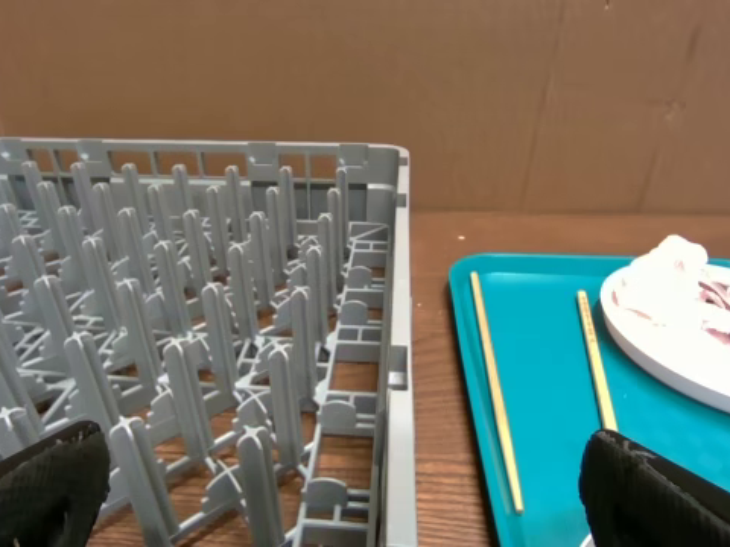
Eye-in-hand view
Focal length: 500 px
Operator: So how far away from us is the thin wooden chopstick at (x=475, y=278) in this picture in centimeters?
Robot: Roughly 44.8 cm.
Operator: How far does the thin wooden chopstick at (x=475, y=278) sit to either side of the jaws in centimeters?
Robot: 11.6 cm to the right.
